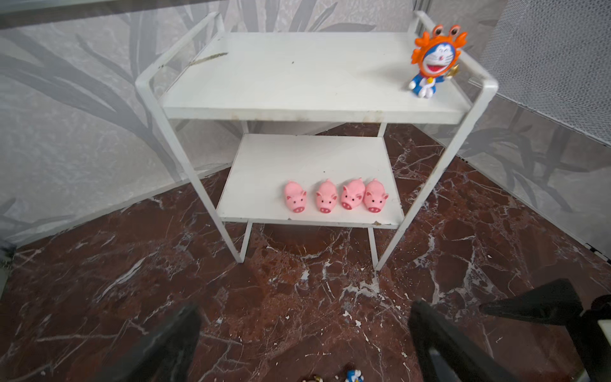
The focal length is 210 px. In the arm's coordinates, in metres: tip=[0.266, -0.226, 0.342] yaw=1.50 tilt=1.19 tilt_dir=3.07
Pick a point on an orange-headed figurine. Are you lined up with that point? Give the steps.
Orange-headed figurine: at (436, 56)
Spot straight below the gripper: (303, 372)
Error right in the image ≈ 0.111 m
Error up in the image ≈ 0.168 m
Image right, in the arm's axes = (cos(yaw), sin(yaw)) = (cos(1.50), sin(1.50)) = (0.071, 0.997)
Image up, in the arm's axes = (-sin(yaw), cos(yaw)) = (-0.997, 0.071)
Move = error right × image right + error up × image up = 0.111 × (0.071, 0.997) + 0.168 × (-0.997, 0.071) = (-0.160, 0.123) m
Goal = tip + move = (0.266, -0.226) + (-0.160, 0.123) = (0.106, -0.103) m
Length of the move = √((-0.160)² + 0.123²) = 0.202 m
Lined up (within 0.02 m)? 0.202 ≥ 0.02, so no
